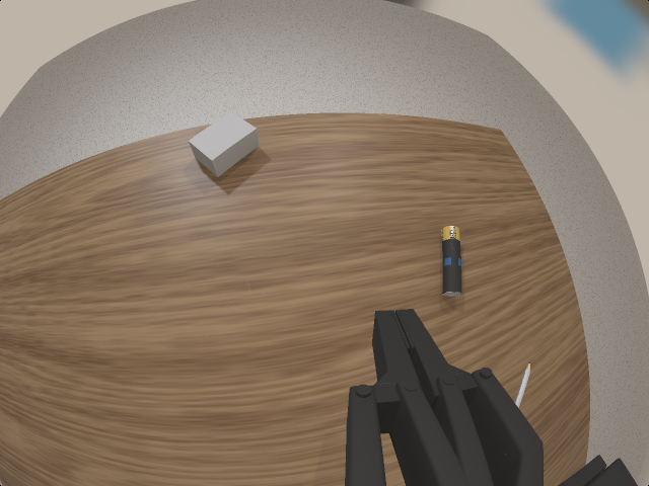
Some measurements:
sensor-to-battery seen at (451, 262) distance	0.205 m
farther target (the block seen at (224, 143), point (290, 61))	Point (290, 61)
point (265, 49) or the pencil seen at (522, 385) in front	The pencil seen at (522, 385)
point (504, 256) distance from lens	0.237 m
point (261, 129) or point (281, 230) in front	Point (281, 230)
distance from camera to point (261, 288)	0.192 m
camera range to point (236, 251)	0.201 m
